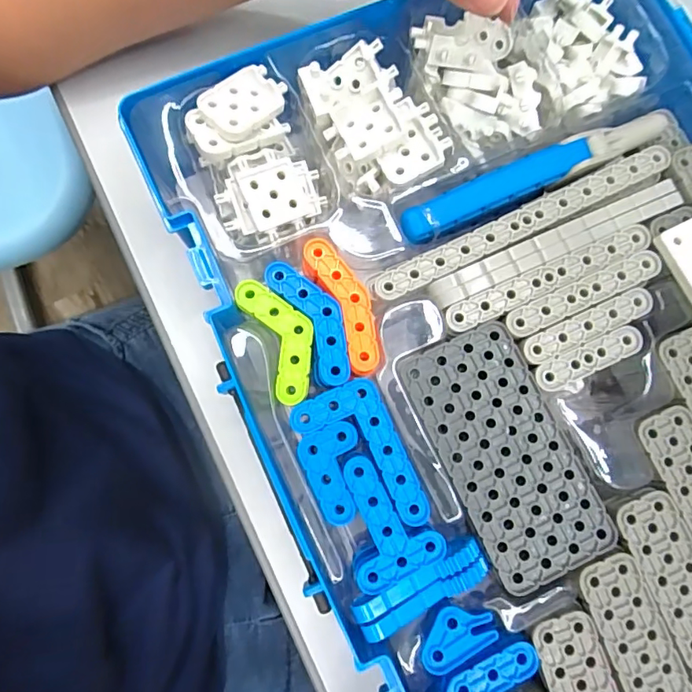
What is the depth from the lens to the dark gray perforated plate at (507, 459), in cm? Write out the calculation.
Opposite edges: (450, 340), (567, 572)
Physical size across the line of sight ~ 10.5 cm
Size in pixels = sqrt((567 - 450)**2 + (572 - 340)**2) = 260 px
Focal length ~ 500 px
Depth = focal length * physical size / size in pixels = 500 * 10.5 / 260 = 20.2 cm
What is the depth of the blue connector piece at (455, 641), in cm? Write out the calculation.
Opposite edges: (421, 661), (491, 612)
Physical size across the line of sight ~ 3.3 cm
Size in pixels = sqrt((491 - 421)**2 + (661 - 612)**2) = 85 px
Depth = focal length * physical size / size in pixels = 500 * 3.3 / 85 = 19.4 cm
